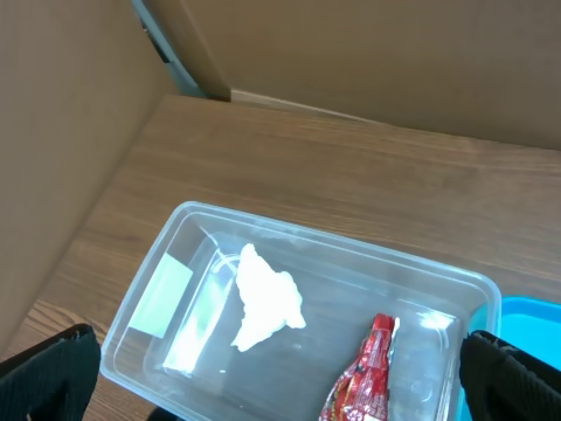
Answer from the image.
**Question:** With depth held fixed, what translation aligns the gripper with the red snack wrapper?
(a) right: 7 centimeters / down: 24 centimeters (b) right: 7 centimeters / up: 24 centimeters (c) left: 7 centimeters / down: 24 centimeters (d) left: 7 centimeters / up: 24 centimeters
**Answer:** a

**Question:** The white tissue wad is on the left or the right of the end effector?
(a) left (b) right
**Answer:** a

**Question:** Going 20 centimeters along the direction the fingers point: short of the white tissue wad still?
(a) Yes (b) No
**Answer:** a

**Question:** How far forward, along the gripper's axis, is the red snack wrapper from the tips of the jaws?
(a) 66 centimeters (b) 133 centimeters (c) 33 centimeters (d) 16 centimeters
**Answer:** d

